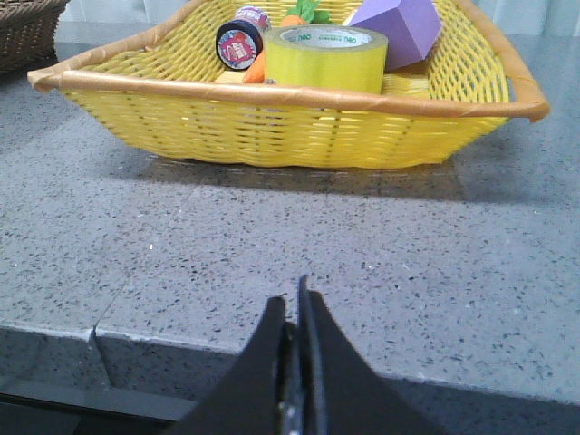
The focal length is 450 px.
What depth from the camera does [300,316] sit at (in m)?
0.10

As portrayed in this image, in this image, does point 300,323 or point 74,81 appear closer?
point 300,323

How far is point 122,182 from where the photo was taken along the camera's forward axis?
0.984 feet

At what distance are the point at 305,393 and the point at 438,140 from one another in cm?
20.9

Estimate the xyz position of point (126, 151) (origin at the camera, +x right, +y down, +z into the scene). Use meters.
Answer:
(-0.122, -0.042, 0.340)

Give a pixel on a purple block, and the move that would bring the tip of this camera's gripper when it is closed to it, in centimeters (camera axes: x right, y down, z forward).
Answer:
[403, 25], offset (10.3, -19.7, 29.3)

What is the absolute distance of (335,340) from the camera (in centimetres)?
8.8

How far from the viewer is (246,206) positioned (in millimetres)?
274

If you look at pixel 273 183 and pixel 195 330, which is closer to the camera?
pixel 195 330

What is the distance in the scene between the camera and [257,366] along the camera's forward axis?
8.0 cm

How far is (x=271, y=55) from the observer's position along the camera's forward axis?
15.17 inches

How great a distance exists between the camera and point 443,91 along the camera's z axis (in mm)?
379

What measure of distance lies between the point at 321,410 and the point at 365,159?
0.23m

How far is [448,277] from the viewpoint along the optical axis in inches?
8.62

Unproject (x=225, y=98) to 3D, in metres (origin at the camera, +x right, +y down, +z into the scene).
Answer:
(-0.035, -0.061, 0.252)

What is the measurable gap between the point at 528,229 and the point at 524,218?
11 millimetres

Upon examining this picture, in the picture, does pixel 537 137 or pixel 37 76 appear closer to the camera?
pixel 37 76

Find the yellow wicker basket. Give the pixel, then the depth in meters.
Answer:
[290, 127], 0.265 meters

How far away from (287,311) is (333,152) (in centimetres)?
19.0
